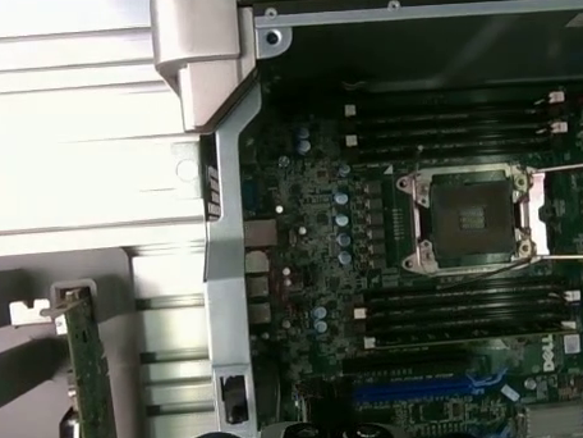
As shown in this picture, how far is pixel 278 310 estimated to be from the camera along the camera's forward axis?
347 mm

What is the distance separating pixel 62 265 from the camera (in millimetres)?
368

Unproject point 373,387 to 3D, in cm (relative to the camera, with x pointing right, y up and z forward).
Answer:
(5.8, -11.9, 34.9)

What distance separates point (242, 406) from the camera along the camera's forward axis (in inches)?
7.94

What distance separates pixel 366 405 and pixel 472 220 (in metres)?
0.15

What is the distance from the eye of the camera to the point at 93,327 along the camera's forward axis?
1.079 feet

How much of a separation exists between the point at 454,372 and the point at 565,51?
0.22 meters

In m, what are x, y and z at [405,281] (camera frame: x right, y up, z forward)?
(0.081, -0.044, 0.351)

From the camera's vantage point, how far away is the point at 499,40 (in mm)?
271

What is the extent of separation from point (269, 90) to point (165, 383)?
0.733ft

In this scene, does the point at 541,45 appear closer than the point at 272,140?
Yes

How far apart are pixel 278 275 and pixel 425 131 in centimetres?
14.3

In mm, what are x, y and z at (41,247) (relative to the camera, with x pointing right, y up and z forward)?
(-185, -22, 373)

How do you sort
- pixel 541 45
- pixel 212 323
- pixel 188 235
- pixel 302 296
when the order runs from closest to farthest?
pixel 212 323
pixel 541 45
pixel 302 296
pixel 188 235

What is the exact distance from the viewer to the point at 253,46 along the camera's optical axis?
20.7cm

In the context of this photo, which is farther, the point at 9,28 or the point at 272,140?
the point at 9,28

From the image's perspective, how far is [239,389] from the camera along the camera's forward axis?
0.663ft

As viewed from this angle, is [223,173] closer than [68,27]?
Yes

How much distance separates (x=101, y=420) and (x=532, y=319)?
0.30 metres

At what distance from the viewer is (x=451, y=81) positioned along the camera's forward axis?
1.131ft

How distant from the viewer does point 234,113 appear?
0.22 metres

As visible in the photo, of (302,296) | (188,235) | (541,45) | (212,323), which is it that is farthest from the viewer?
(188,235)

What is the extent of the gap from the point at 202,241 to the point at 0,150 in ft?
0.54
